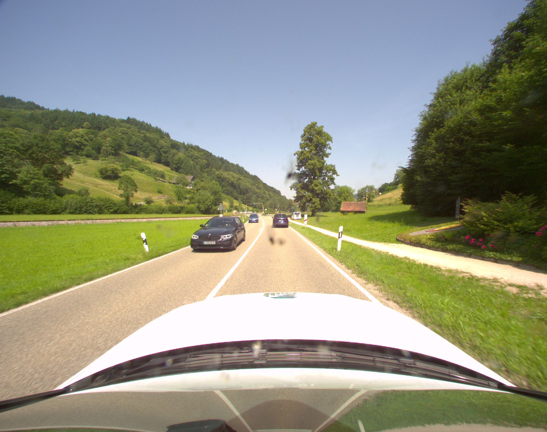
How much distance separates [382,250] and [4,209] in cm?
7942

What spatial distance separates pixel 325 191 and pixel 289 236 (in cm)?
4844

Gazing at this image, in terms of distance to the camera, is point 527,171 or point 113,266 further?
point 527,171

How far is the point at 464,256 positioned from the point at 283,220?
55.4ft

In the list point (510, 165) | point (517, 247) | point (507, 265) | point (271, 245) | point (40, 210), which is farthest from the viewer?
point (40, 210)

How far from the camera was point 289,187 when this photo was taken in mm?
65652

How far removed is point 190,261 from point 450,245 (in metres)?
9.68

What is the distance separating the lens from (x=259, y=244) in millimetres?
10540

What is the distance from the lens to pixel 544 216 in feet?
19.7

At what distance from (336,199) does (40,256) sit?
62.1 meters

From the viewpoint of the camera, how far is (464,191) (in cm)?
1631

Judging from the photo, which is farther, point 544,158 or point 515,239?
point 544,158

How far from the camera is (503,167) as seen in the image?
444 inches

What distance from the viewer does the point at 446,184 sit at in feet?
61.2

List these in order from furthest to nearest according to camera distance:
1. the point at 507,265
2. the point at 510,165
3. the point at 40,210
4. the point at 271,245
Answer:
1. the point at 40,210
2. the point at 510,165
3. the point at 271,245
4. the point at 507,265

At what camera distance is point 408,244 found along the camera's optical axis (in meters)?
10.6

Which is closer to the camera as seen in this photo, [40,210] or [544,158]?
[544,158]

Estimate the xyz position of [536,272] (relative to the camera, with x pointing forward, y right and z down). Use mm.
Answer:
(4667, 5917, 1305)

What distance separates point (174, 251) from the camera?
354 inches

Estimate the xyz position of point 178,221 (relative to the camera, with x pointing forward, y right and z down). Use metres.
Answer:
(45.17, -21.83, 1.50)

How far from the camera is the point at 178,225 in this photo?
110ft

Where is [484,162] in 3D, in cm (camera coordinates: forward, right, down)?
(1266, 1280, -320)

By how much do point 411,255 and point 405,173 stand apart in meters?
22.1
